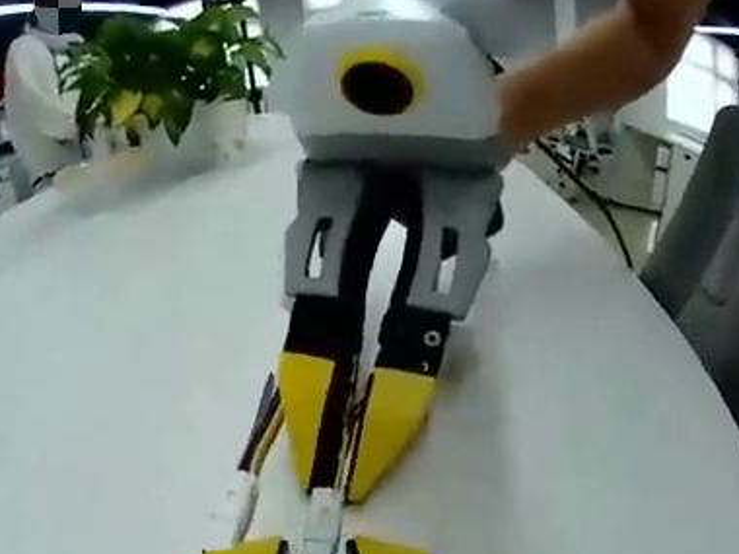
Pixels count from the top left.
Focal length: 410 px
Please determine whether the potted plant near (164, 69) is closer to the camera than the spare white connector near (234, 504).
No.

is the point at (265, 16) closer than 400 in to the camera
Yes.

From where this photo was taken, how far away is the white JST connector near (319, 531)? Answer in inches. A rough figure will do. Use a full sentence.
The white JST connector near (319, 531) lies at roughly 4 in from the camera.

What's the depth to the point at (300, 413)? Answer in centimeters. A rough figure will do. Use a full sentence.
Along the camera's viewing axis, the point at (300, 413) is 13 cm out.

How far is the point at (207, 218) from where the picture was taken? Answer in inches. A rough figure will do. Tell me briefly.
The point at (207, 218) sits 16 in from the camera.

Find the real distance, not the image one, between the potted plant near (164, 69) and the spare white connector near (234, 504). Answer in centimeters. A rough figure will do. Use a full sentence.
In the real scene, the potted plant near (164, 69) and the spare white connector near (234, 504) are separated by 63 cm, point to point.

